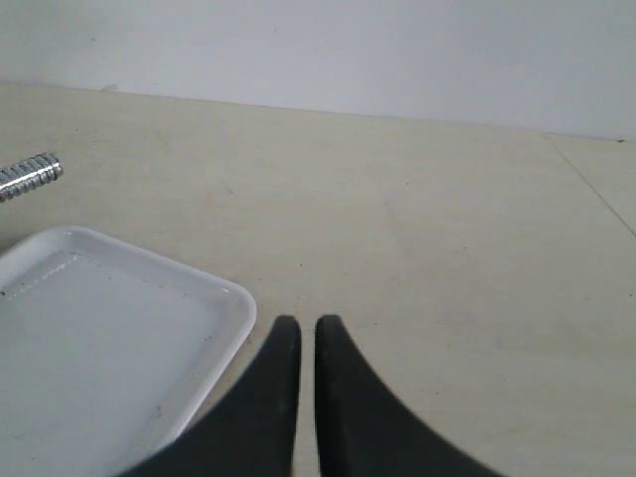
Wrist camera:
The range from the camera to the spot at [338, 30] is 0.609m.
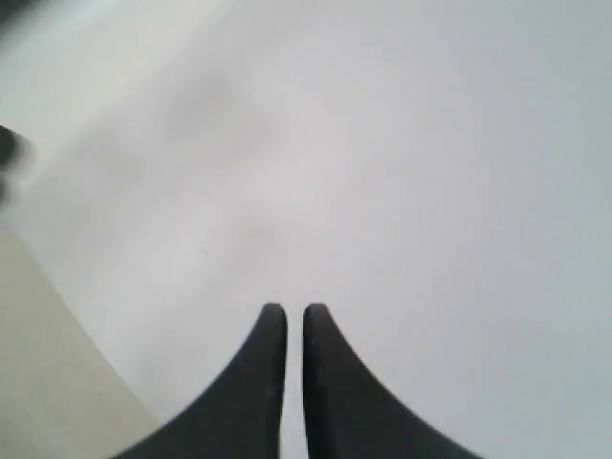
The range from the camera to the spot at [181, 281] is 0.998m.
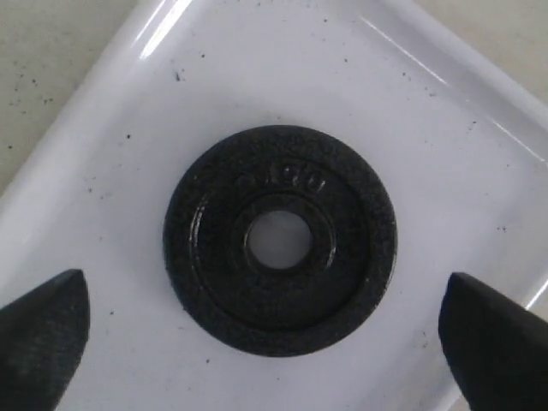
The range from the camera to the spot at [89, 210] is 0.168m.
